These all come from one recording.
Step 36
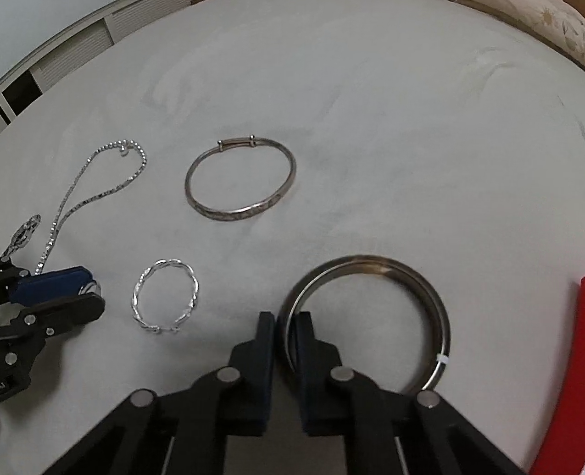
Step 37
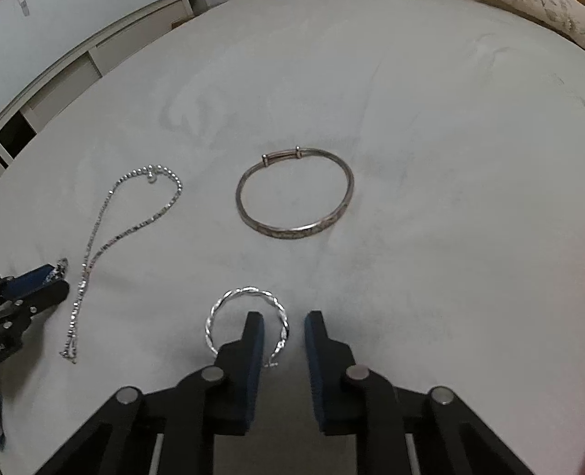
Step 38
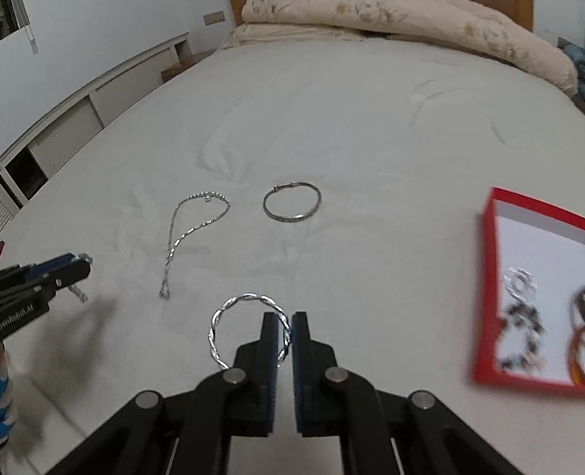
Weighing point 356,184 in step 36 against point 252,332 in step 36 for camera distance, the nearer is point 252,332 in step 36.
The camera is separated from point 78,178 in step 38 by 52.3 centimetres.
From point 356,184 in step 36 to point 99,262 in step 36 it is 16.1 centimetres.
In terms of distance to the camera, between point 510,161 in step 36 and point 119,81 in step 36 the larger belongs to point 119,81 in step 36.
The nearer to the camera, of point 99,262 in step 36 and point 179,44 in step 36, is point 99,262 in step 36.
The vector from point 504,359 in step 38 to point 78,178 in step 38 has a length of 81.9 centimetres.
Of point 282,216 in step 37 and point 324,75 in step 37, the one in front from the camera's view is point 282,216 in step 37.
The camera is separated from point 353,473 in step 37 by 7.8 centimetres.
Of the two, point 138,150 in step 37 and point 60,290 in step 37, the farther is point 138,150 in step 37.
